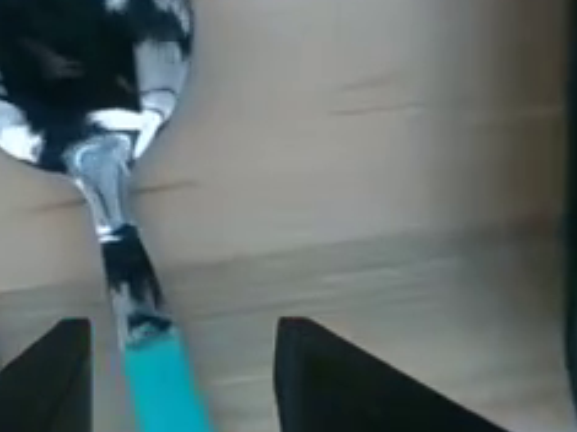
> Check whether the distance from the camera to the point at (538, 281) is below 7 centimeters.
no
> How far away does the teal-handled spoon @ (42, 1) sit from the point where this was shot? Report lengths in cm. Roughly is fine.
approx. 11 centimeters
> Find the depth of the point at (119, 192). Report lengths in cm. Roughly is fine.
approx. 12 centimeters
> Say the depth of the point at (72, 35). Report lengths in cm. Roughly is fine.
approx. 11 centimeters
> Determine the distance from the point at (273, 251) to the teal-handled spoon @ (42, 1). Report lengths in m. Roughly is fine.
approx. 0.06 meters
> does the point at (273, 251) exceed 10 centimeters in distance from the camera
yes
